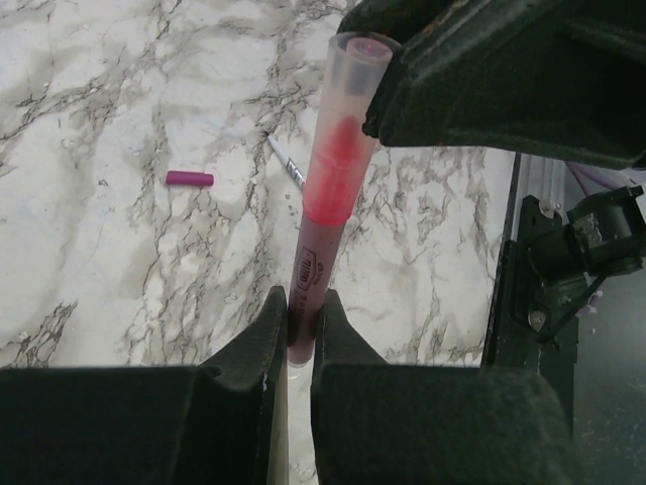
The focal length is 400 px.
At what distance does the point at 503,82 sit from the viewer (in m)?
0.072

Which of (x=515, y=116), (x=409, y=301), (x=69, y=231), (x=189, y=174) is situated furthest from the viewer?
(x=409, y=301)

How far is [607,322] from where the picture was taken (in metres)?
0.550

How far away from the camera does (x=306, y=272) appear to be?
0.366 ft

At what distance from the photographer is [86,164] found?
1.095 feet

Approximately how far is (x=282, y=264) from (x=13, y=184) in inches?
8.84

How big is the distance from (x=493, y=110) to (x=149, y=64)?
16.12 inches

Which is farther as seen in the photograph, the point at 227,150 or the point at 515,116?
the point at 227,150

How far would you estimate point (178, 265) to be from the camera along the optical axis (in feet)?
1.105

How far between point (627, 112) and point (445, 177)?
1.431 feet

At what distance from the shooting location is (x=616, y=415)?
495mm

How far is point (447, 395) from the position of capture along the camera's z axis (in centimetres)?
3.5

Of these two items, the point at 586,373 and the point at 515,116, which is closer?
the point at 515,116

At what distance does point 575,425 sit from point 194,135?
536 mm

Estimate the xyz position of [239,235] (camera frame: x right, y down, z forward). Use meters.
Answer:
(-0.081, -0.011, 0.370)

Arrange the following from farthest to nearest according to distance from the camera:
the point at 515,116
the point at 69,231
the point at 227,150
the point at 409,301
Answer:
the point at 409,301, the point at 227,150, the point at 69,231, the point at 515,116

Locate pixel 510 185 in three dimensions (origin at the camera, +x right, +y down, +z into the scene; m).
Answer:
(0.267, -0.090, 0.572)

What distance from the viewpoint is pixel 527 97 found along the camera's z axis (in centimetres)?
8.0

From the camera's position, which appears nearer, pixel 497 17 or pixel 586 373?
pixel 497 17

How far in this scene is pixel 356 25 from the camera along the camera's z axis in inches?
2.75

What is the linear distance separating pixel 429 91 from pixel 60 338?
0.318m

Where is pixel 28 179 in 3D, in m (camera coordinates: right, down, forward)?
(-0.237, -0.054, 0.311)

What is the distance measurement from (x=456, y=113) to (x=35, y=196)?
347mm
